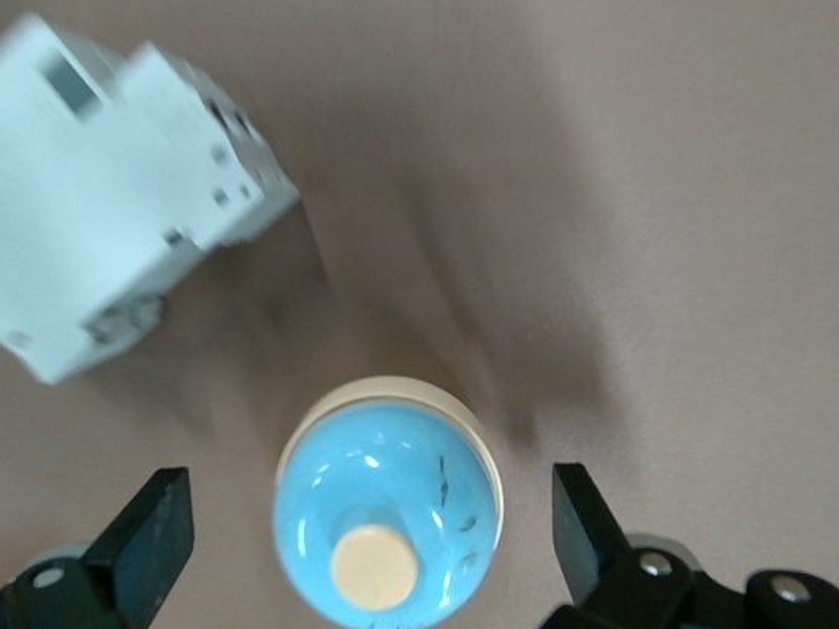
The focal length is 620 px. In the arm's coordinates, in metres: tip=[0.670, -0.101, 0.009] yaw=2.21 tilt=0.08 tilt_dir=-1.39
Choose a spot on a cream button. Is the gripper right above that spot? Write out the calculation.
Cream button: at (374, 571)
Where the gripper would land: (371, 475)
Error right in the picture ≈ 0.004 m
Error up in the picture ≈ -0.010 m
Picture right, in the arm's axes = (cos(yaw), sin(yaw)) = (cos(2.21), sin(2.21)) = (-0.597, 0.803)
Picture up, in the arm's axes = (-sin(yaw), cos(yaw)) = (-0.803, -0.597)
Move = error right × picture right + error up × picture up = 0.004 × (-0.597, 0.803) + (-0.010) × (-0.803, -0.597) = (0.006, 0.009) m
Target = tip + move = (0.670, -0.101) + (0.006, 0.009) = (0.676, -0.092) m
Distance to move = √(0.006² + 0.009²) = 0.011 m
Lined up (within 0.02 m)? 0.011 < 0.02, so yes
